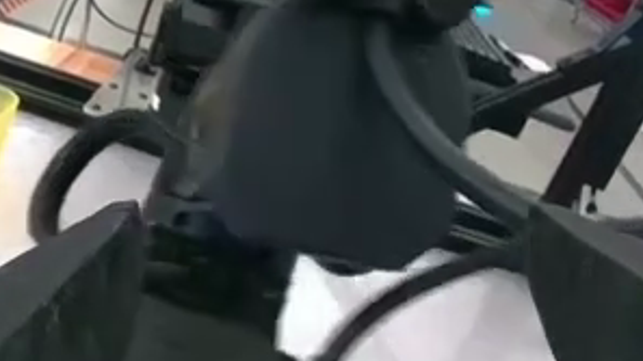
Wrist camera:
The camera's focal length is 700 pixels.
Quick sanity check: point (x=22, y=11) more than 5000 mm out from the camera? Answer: no
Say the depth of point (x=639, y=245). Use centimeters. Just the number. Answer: 9.3
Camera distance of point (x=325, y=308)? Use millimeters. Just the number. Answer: 529
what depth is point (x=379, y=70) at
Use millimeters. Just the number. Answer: 156
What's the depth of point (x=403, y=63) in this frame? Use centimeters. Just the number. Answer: 16.2
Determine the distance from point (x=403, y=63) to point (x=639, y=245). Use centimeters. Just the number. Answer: 8.0
